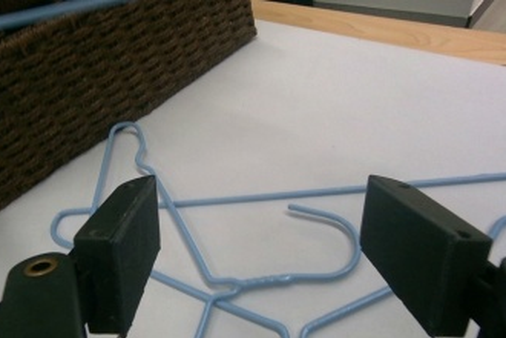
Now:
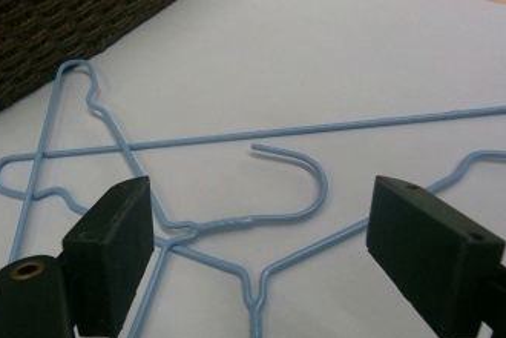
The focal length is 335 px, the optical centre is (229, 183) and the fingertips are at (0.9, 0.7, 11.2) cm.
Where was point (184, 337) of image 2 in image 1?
out of view
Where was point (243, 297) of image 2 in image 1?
out of view
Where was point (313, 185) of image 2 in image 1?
[348, 245]
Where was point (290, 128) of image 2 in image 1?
[325, 189]
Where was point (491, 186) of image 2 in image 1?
out of view
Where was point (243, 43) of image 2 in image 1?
[277, 107]
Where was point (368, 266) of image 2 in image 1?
[405, 328]
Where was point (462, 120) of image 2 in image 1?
[491, 183]
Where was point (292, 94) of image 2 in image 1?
[324, 156]
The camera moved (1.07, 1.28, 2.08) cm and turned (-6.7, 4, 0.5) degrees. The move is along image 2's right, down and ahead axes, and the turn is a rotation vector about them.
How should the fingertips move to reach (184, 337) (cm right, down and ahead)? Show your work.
Same point in image 1: out of view, so can't triangulate
Depth by eye ≈ 16.9 cm
Right of the camera = (x - centre x) · depth / focal length = (184 - 229) · 16.9 / 335 = -2.3 cm
Down from the camera = (y - centre y) · depth / focal length = (337 - 183) · 16.9 / 335 = 7.8 cm
From the fingertips = (right, down, depth) - fingertips = (-2.3, 7.8, 16.9) - (0.9, 0.7, 11.2) = (-3.2, 7.1, 5.7) cm
Is that point where the fingertips would close? no
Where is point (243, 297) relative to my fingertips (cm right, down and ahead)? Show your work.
Same point in image 1: out of view, so can't triangulate
Depth by eye ≈ 17.6 cm
Right of the camera = (x - centre x) · depth / focal length = (243 - 229) · 17.6 / 335 = 0.7 cm
Down from the camera = (y - centre y) · depth / focal length = (297 - 183) · 17.6 / 335 = 6.0 cm
From the fingertips = (right, down, depth) - fingertips = (0.7, 6.0, 17.6) - (0.9, 0.7, 11.2) = (-0.2, 5.3, 6.4) cm
Is that point where the fingertips would close? no
